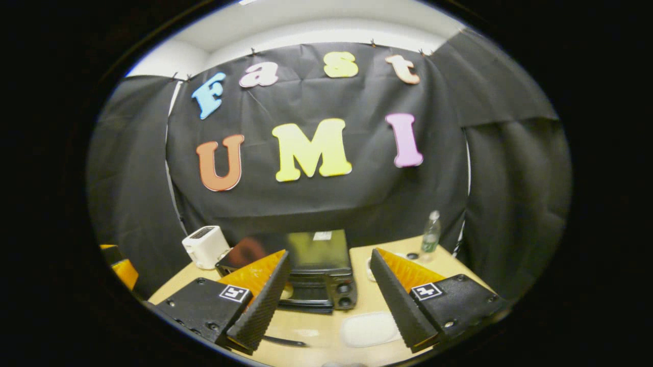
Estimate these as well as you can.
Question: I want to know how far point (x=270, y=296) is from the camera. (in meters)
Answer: I'd say 0.078 m.

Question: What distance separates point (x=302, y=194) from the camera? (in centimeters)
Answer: The depth is 74.3 cm.

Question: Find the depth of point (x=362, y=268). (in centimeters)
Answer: 52.1 cm from the camera.

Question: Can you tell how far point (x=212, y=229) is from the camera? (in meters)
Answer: Roughly 0.643 m.

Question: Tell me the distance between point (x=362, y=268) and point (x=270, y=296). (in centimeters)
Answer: I get 54.2 cm.

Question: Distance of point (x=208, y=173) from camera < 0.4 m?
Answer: No.

